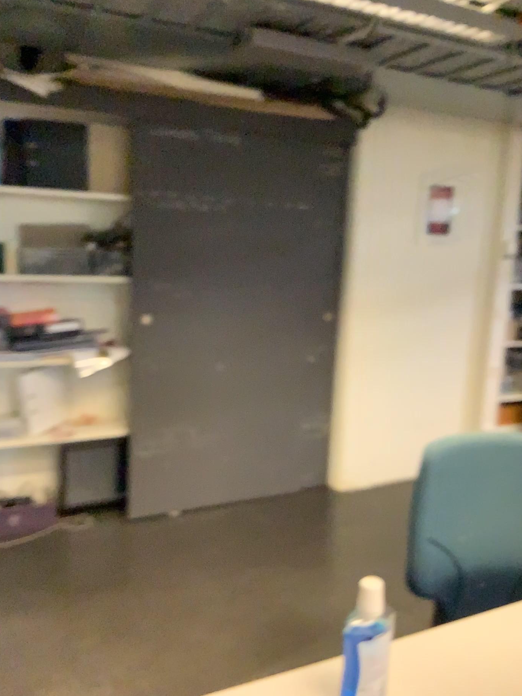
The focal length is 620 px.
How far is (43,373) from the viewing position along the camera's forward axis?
10.3ft

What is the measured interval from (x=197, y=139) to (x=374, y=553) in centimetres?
222

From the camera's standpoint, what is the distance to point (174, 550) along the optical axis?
2957 mm

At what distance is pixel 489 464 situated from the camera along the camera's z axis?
143cm

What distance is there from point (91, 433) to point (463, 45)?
2.48 meters

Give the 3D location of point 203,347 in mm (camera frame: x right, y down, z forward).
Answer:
(-306, -2, 3290)

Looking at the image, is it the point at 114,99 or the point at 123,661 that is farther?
the point at 114,99

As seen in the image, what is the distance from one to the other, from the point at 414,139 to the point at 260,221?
1104 millimetres

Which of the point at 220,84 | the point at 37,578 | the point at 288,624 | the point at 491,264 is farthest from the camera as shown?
the point at 491,264

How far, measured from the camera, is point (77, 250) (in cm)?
310

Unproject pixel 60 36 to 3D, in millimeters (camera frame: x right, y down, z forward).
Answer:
(-744, -1157, 2305)

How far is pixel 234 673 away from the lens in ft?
6.97

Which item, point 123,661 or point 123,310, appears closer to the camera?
point 123,661

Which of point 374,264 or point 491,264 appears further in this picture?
point 491,264

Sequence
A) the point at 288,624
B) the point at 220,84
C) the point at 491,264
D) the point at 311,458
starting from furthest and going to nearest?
the point at 491,264 > the point at 311,458 > the point at 220,84 > the point at 288,624

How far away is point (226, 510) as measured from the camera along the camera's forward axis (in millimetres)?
3444

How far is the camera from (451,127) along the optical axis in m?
3.74

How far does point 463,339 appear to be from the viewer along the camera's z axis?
161 inches

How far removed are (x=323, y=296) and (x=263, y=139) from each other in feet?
3.05

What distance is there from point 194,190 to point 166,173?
6.6 inches

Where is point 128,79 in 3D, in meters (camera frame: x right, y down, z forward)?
(-0.58, -1.19, 2.75)

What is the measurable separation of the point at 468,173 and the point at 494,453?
2.87 m

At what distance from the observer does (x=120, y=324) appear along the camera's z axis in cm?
338
